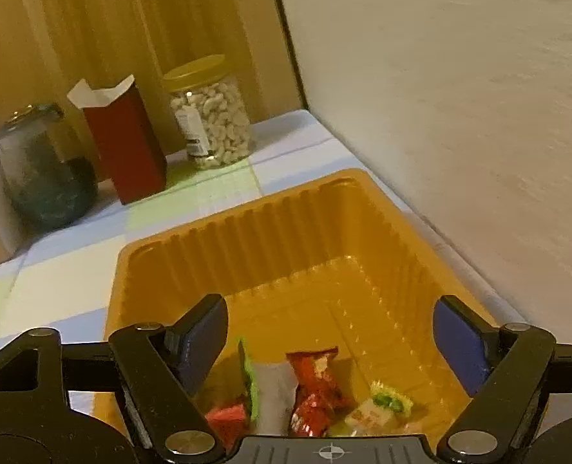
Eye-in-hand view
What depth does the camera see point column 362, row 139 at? approx. 541 millimetres
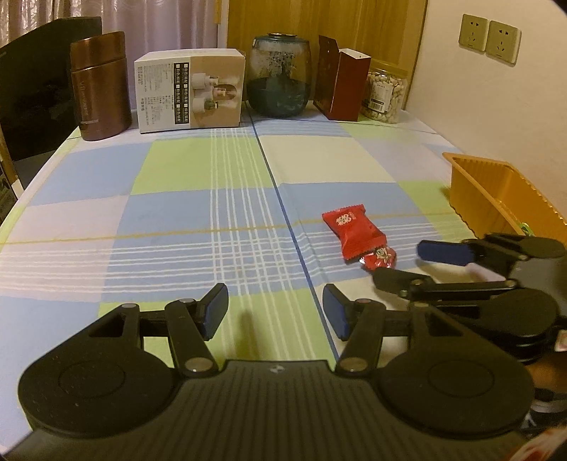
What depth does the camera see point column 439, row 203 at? approx. 323 millimetres
